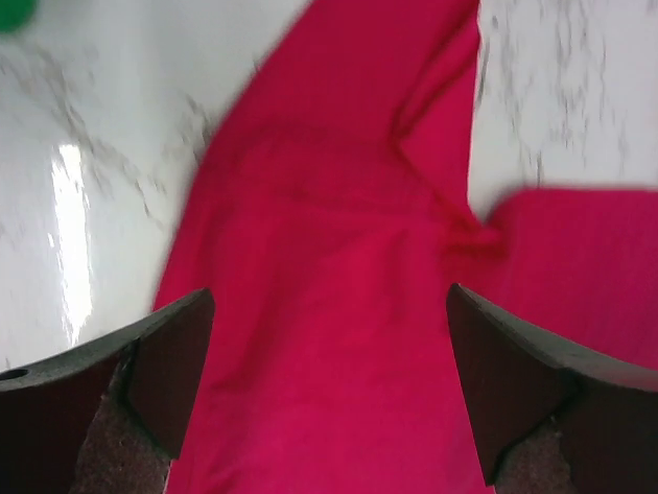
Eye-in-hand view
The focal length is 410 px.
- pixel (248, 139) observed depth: 9 in.
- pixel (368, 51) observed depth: 9 in.
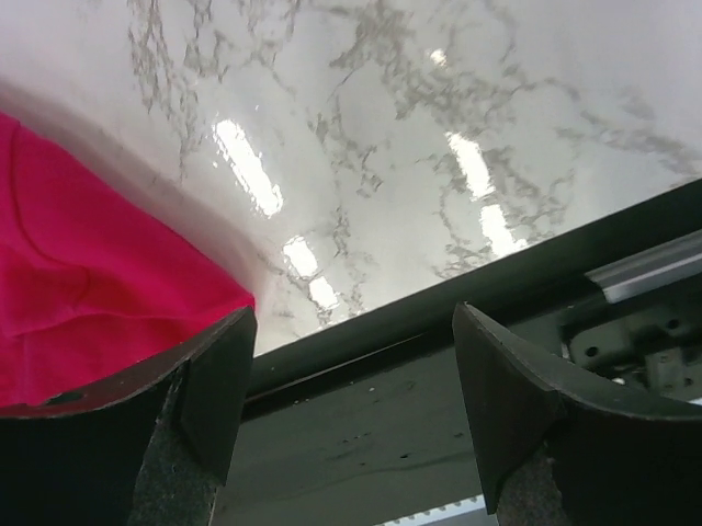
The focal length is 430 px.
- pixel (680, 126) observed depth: 7 in.
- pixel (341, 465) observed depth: 10 in.
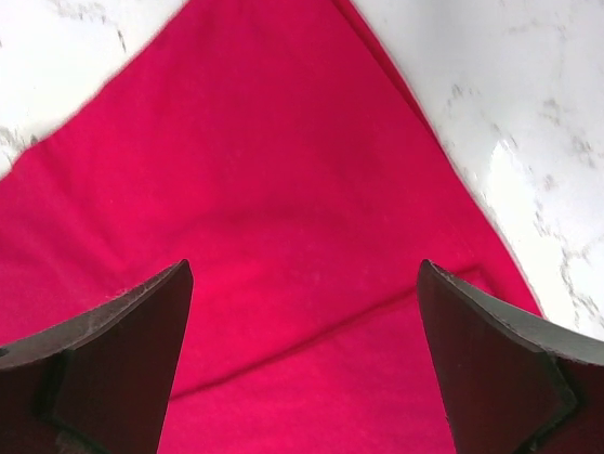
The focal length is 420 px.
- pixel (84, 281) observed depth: 11 in.
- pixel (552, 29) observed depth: 7 in.
